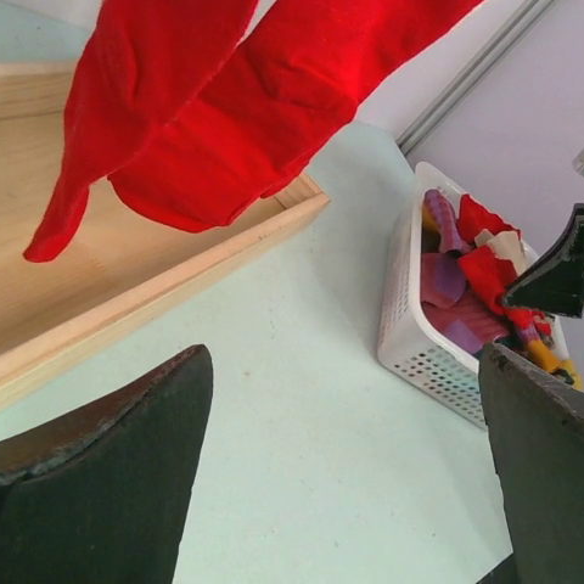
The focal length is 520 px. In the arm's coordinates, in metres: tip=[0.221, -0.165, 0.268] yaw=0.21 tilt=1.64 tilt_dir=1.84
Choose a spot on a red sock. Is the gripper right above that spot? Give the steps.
Red sock: at (163, 41)
Where the gripper would land: (71, 581)
Error right in the picture ≈ -0.082 m (measured in the arm's xy plane; from this camera angle, the point appears right of the landing spot)
Error up in the picture ≈ 0.100 m
Picture right, in the arm's axes = (cos(yaw), sin(yaw)) = (cos(0.21), sin(0.21)) = (0.978, 0.208)
Picture up, in the arm's axes = (-sin(yaw), cos(yaw)) = (-0.208, 0.978)
Move = error right × picture right + error up × picture up = -0.082 × (0.978, 0.208) + 0.100 × (-0.208, 0.978) = (-0.101, 0.081) m
New position = tip + move = (0.221, -0.165) + (-0.101, 0.081) = (0.120, -0.084) m
Distance to move = √((-0.101)² + 0.081²) = 0.129 m
Lined up (within 0.02 m)? 0.129 ≥ 0.02, so no
